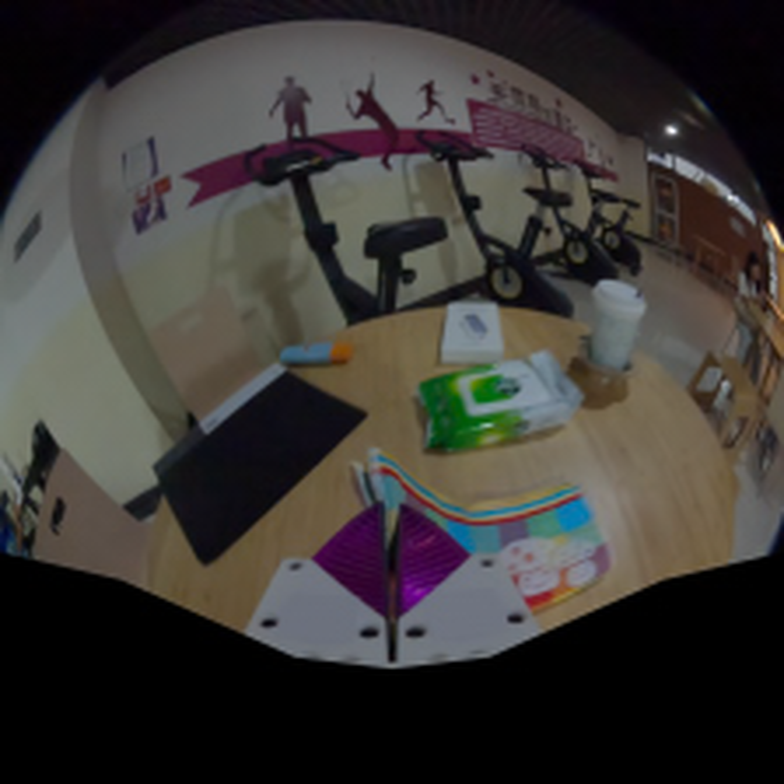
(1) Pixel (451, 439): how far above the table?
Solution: It's 1.7 centimetres up.
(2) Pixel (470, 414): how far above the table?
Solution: It's 3.3 centimetres up.
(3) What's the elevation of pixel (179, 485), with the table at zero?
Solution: It's 1.5 centimetres up.
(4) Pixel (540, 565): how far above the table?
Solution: Its height is 1.5 centimetres.
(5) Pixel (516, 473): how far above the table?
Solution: Its height is 0.0 centimetres.
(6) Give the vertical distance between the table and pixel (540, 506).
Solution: It's 1.6 centimetres up.
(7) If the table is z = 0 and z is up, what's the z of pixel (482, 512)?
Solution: Its height is 1.7 centimetres.
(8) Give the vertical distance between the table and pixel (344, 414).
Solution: It's 0.0 centimetres up.
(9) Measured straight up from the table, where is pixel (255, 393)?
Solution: Its height is 1.7 centimetres.
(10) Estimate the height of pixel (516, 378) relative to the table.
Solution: Its height is 4.3 centimetres.
